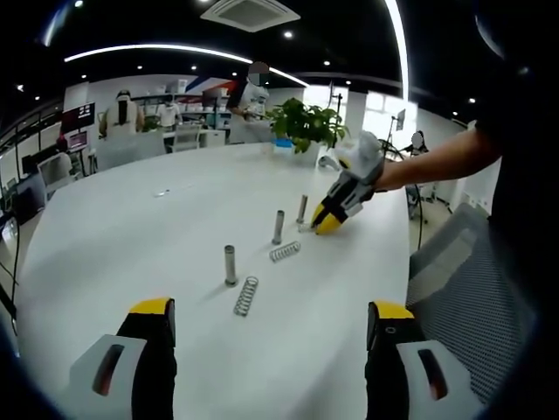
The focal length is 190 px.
Depth of point (225,211) from the viewer, in centimetres?
It's roughly 38.5 cm from the lens.
Tell me the distance from the viewpoint to point (293,170). [centimetres]
Looks like 74.9 cm.
Depth difference? point (395,187) vs. point (303,295). [centimetres]
Depth difference is 8.0 cm.
How far is it from point (276,156) over to point (321,85), in centimetres?
It's about 490.9 cm.
